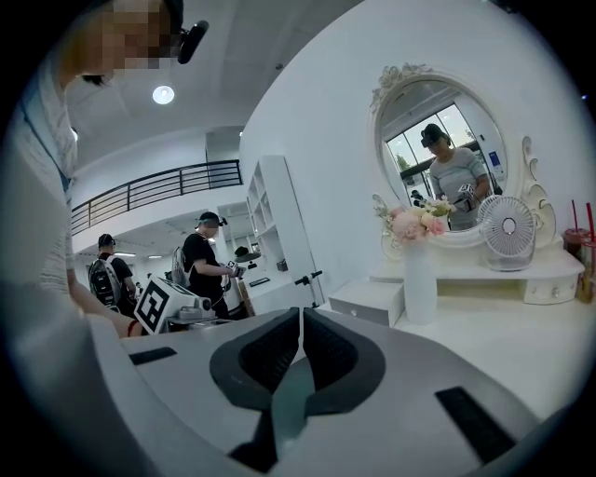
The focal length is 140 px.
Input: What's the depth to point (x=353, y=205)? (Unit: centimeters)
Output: 70.0 centimetres
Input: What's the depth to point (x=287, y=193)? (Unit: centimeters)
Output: 122.0 centimetres
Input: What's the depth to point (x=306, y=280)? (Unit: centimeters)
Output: 103.1 centimetres
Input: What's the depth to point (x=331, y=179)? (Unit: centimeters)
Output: 79.8 centimetres
